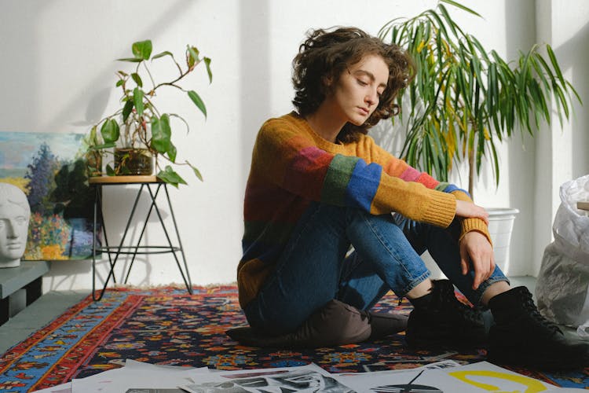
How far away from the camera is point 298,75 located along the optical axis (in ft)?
5.83

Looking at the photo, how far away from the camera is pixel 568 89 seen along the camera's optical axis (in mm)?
3033

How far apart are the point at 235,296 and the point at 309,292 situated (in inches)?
45.7

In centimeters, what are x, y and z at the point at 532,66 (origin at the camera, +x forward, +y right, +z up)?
(310, 121, 66)

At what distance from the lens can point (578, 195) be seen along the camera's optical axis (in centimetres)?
188

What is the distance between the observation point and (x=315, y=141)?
1656mm

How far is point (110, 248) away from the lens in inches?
114

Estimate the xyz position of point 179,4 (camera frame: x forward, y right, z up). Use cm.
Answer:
(297, -56, 94)

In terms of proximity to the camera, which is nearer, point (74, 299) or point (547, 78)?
point (74, 299)

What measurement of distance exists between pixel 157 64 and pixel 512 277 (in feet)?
6.93

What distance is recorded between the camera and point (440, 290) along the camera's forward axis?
140 cm

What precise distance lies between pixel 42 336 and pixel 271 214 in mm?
852

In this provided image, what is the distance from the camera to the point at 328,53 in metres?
1.63

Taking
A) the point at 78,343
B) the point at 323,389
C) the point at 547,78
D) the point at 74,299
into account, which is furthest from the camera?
the point at 547,78

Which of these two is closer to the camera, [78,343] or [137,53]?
[78,343]

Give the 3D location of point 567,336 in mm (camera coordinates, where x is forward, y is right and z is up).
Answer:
(1331, 596, -304)

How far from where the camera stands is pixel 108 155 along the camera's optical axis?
114 inches

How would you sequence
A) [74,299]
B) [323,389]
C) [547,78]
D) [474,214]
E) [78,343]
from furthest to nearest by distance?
[547,78] > [74,299] > [78,343] > [474,214] > [323,389]

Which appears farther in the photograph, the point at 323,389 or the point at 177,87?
the point at 177,87

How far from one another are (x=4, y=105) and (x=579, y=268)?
253cm

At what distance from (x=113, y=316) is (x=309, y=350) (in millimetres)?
891

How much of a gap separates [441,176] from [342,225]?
1504 mm

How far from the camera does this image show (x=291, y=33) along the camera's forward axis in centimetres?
306
